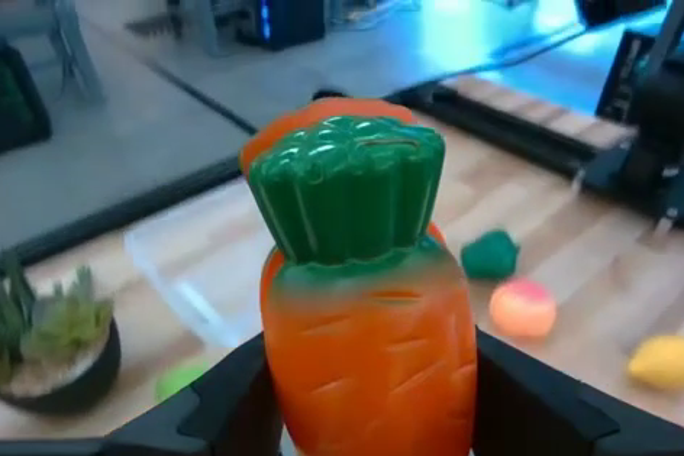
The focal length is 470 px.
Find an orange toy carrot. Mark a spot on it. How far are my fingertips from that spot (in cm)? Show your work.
Where the fingertips would meet: at (366, 347), depth ≈ 11.0 cm
Orange toy carrot: at (365, 306), depth ≈ 7.1 cm
Forward = object depth - fingertip depth = 7.1 - 11.0 = -3.9 cm
Right of the fingertips ≈ -0.4 cm
Down from the fingertips ≈ -1.3 cm
Total distance = √(forward² + right² + down²) = √((-3.9)² + (-0.4)² + (-1.3)²) = 4.1 cm
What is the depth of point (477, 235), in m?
0.53
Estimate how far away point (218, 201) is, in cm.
60.0
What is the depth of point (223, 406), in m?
0.07
